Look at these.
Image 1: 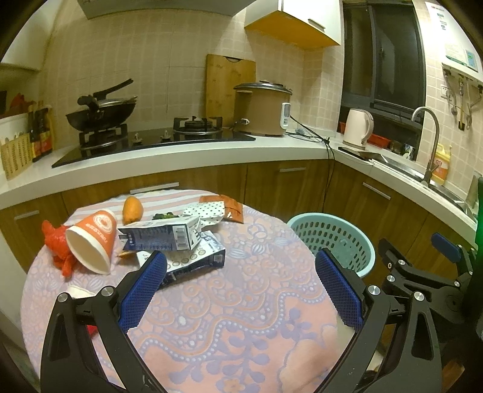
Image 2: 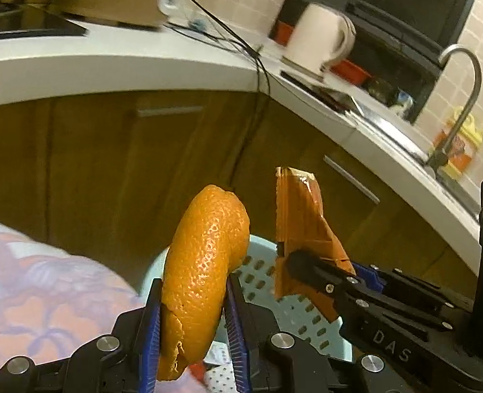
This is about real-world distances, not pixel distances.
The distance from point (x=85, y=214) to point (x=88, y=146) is 5.5 inches.
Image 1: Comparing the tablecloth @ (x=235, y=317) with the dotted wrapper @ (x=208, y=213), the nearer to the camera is the tablecloth.
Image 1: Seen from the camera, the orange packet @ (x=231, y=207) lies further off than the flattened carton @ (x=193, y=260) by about 6.2 inches.
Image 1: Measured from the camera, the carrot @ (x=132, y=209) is 13.6 inches away.
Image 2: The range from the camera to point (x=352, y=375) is 2.7 inches.
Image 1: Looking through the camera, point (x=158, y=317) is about 7.6 inches away.
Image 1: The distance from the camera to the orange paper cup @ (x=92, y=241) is 8.1 inches.
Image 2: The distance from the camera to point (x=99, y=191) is 17.9 inches.
